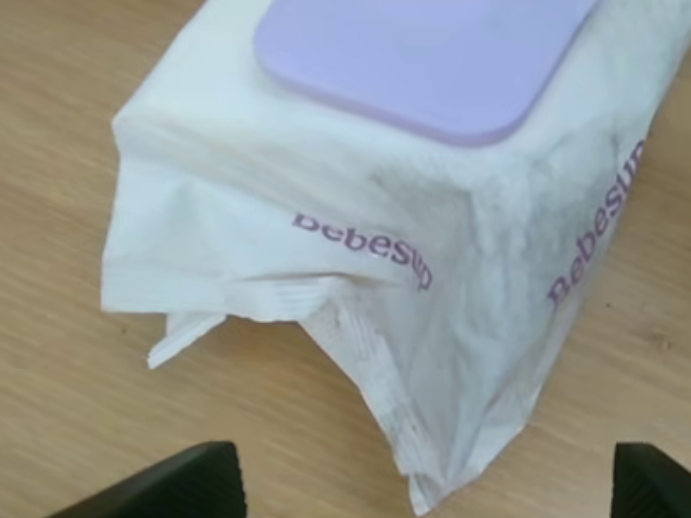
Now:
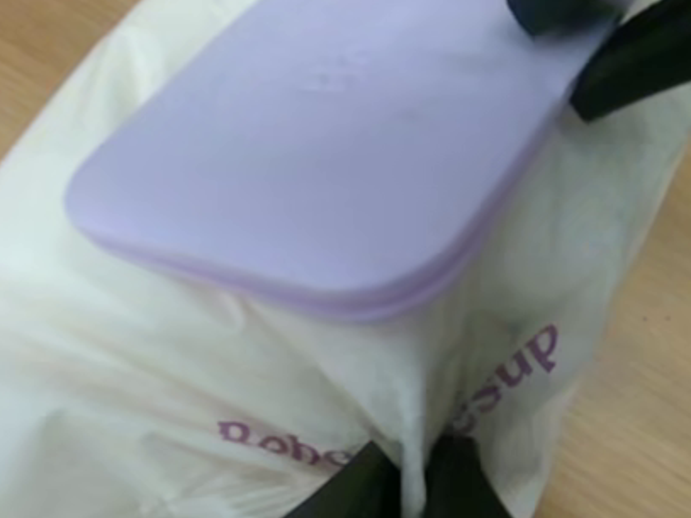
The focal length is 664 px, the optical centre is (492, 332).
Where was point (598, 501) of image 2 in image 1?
[623, 270]
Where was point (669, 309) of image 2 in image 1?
[673, 124]
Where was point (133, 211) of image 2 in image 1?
[276, 64]
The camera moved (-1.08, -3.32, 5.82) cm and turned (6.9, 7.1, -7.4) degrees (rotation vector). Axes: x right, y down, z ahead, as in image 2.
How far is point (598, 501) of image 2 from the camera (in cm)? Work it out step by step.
Same point in image 1: (623, 270)
Lens distortion: small
Without the rotation = (623, 270) rotated by (-6.9, -7.1, 7.4) degrees = (541, 362)
Disparity in y = 362 - 501 = -139 px
Pixels from centre = 362 - 332 = 30 px
Depth = (focal length * move down - pixels from centre * move ahead) / disparity = (664 * (-3.32) - 30 * 5.82) / (-139) = (-2204.48 - 174.6) / (-139) = -2379.08 / (-139) = 17.1 cm
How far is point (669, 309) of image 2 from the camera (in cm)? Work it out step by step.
Same point in image 1: (673, 124)
Lens distortion: small
Without the rotation = (673, 124) rotated by (-6.9, -7.1, 7.4) degrees = (602, 231)
Disparity in y = 231 - 309 = -78 px
Pixels from centre = 231 - 332 = -101 px
Depth = (focal length * move down - pixels from centre * move ahead) / disparity = (664 * (-3.32) - (-101) * 5.82) / (-78) = (-2204.48 - (-587.82)) / (-78) = -1616.66 / (-78) = 20.7 cm
